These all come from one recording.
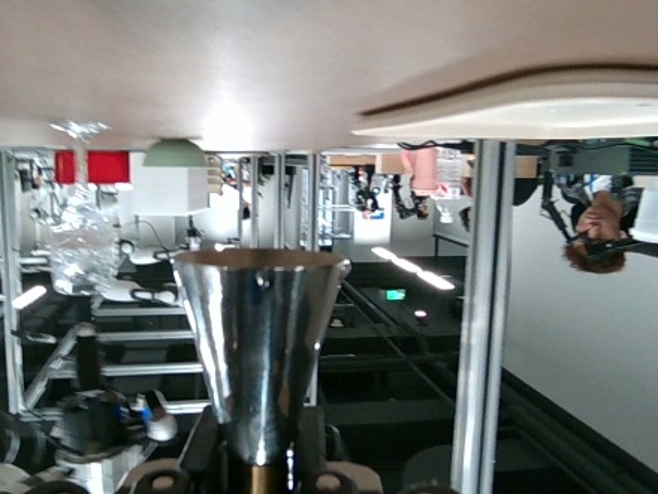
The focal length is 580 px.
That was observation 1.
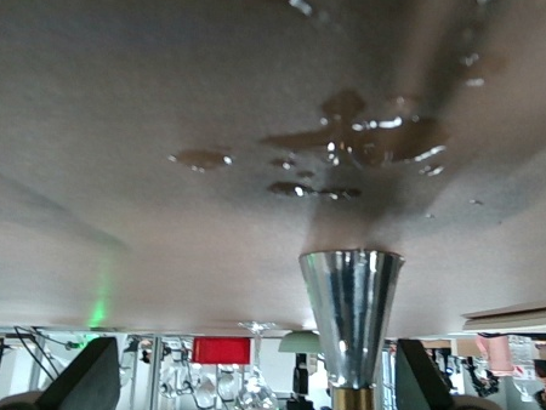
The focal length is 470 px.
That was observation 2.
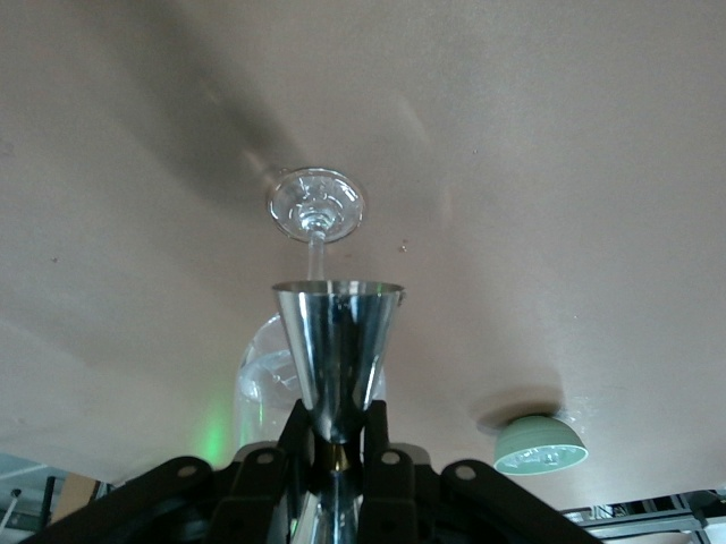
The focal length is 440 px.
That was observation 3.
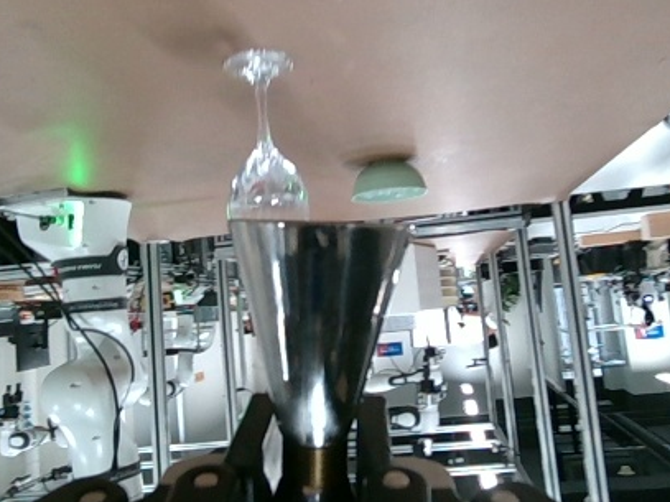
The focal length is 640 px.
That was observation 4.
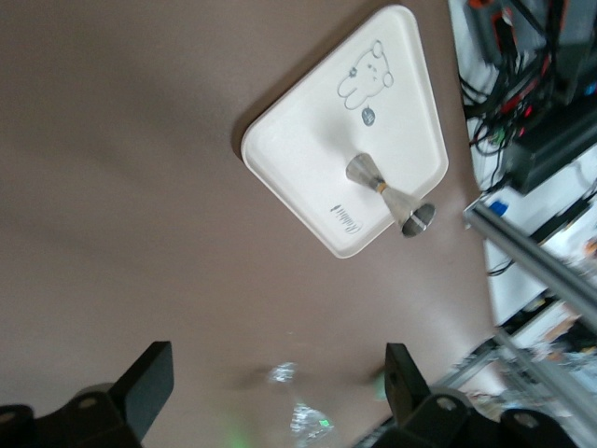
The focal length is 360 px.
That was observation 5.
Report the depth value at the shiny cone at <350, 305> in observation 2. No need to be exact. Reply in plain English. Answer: The z-distance from the camera to the shiny cone at <350, 305> in observation 2 is 17cm.
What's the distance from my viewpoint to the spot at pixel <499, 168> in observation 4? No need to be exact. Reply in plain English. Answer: The range from the camera to the spot at pixel <499, 168> in observation 4 is 126cm.
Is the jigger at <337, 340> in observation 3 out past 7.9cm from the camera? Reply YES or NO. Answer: YES
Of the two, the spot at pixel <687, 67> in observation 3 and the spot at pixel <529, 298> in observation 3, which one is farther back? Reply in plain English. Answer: Given the spot at pixel <687, 67> in observation 3 and the spot at pixel <529, 298> in observation 3, the farther one from the lens is the spot at pixel <529, 298> in observation 3.
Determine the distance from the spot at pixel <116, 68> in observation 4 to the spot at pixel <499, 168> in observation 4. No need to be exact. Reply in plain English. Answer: The real-world distance between the spot at pixel <116, 68> in observation 4 and the spot at pixel <499, 168> in observation 4 is approximately 85cm.
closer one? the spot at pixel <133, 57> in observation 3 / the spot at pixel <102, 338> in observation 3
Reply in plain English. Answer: Of the spot at pixel <133, 57> in observation 3 and the spot at pixel <102, 338> in observation 3, the lower depth value goes to the spot at pixel <133, 57> in observation 3.
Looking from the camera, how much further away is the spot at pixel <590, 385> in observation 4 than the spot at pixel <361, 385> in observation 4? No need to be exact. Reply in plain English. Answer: The spot at pixel <590, 385> in observation 4 is more remote from the camera than the spot at pixel <361, 385> in observation 4 by 152cm.
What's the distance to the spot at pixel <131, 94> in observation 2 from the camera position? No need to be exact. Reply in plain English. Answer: The depth of the spot at pixel <131, 94> in observation 2 is 7cm.
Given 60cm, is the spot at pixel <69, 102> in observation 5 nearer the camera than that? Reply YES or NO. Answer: YES
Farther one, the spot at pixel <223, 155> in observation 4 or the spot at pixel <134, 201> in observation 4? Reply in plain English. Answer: Between the spot at pixel <223, 155> in observation 4 and the spot at pixel <134, 201> in observation 4, the greater distance from the camera belongs to the spot at pixel <134, 201> in observation 4.
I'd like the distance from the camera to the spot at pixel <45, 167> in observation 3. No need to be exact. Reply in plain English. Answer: Seen from the camera, the spot at pixel <45, 167> in observation 3 lies at a depth of 28cm.
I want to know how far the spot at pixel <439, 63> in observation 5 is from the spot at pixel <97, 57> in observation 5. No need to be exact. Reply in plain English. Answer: The real-world distance between the spot at pixel <439, 63> in observation 5 and the spot at pixel <97, 57> in observation 5 is approximately 36cm.
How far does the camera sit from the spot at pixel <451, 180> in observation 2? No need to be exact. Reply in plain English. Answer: The depth of the spot at pixel <451, 180> in observation 2 is 10cm.
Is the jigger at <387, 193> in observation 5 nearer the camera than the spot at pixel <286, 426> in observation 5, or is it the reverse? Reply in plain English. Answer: Measured from the camera, the closer of the jigger at <387, 193> in observation 5 and the spot at pixel <286, 426> in observation 5 is the jigger at <387, 193> in observation 5.
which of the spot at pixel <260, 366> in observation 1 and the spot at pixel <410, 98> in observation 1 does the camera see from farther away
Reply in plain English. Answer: Ranking the spot at pixel <260, 366> in observation 1 and the spot at pixel <410, 98> in observation 1 by depth, the farther comes out as the spot at pixel <410, 98> in observation 1.
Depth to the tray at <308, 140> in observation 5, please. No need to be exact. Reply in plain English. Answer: By my estimate, the tray at <308, 140> in observation 5 is 40cm from the camera.
